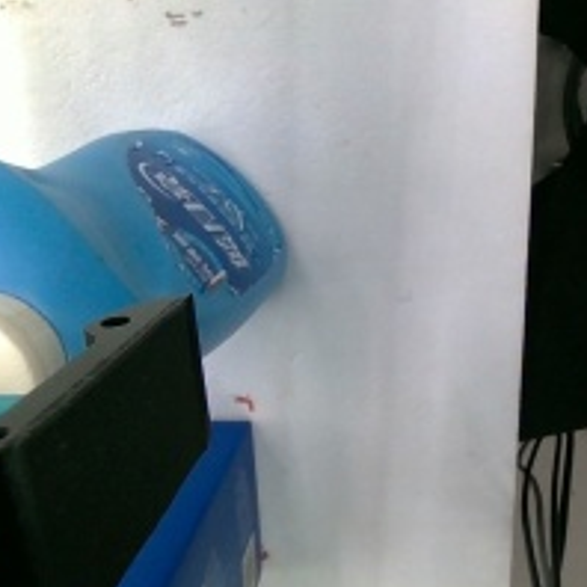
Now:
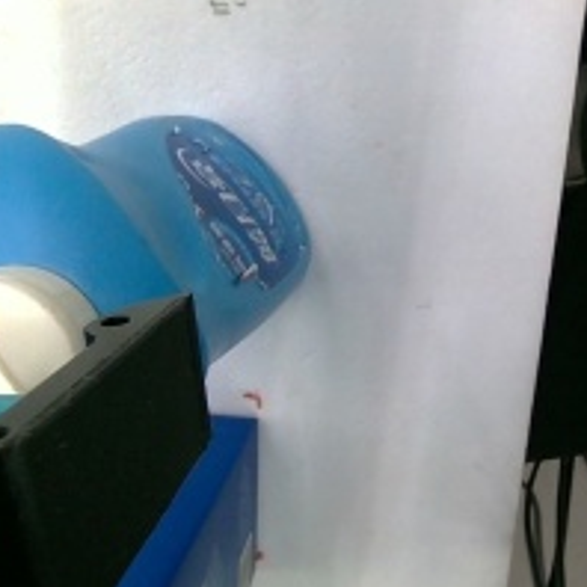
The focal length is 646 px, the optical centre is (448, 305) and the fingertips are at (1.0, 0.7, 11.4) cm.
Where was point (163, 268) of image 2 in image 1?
[122, 283]
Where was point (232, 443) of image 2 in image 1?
[226, 446]
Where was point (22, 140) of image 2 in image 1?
out of view
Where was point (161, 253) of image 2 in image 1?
[119, 268]
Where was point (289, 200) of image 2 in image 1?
[260, 204]
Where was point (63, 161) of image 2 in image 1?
[15, 185]
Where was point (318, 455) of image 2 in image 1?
[313, 453]
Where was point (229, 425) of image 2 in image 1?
[222, 429]
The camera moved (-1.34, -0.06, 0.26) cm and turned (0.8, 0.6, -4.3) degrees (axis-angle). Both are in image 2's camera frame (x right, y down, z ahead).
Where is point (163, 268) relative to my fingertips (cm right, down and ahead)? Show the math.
Match in image 1: (122, 283)
Lens distortion: small
Corrected for the turn = (122, 283) rotated by (-0.8, -0.6, 4.3) degrees = (116, 267)
Shift in x = 116 - 163 = -47 px
Pixels from centre = 116 - 448 = -332 px
Depth = (focal length * move right - pixels from centre * move ahead) / shift = (646 * (-1.34) - (-332) * 0.26) / (-47) = (-865.64 - (-86.32)) / (-47) = -779.32 / (-47) = 16.6 cm
Right of the camera = (x - centre x) * depth / focal length = (163 - 448) * 16.6 / 646 = -7.3 cm
Down from the camera = (y - centre y) * depth / focal length = (268 - 305) * 16.6 / 646 = -1.0 cm
From the fingertips = (right, down, depth) - fingertips = (-7.3, -1.0, 16.6) - (1.0, 0.7, 11.4) = (-8.3, -1.7, 5.2) cm
Between the fingers? no
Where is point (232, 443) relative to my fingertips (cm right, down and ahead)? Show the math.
Match in image 1: (226, 446)
Lens distortion: small
Corrected for the turn = (226, 446) rotated by (-0.8, -0.6, 4.3) degrees = (207, 439)
Shift in x = 207 - 232 = -25 px
Pixels from centre = 207 - 448 = -241 px
Depth = (focal length * move right - pixels from centre * move ahead) / shift = (646 * (-1.34) - (-241) * 0.26) / (-25) = (-865.64 - (-62.66)) / (-25) = -802.98 / (-25) = 32.1 cm
Right of the camera = (x - centre x) * depth / focal length = (232 - 448) * 32.1 / 646 = -10.7 cm
Down from the camera = (y - centre y) * depth / focal length = (443 - 305) * 32.1 / 646 = 6.9 cm
From the fingertips = (right, down, depth) - fingertips = (-10.7, 6.9, 32.1) - (1.0, 0.7, 11.4) = (-11.7, 6.2, 20.7) cm
Between the fingers? no
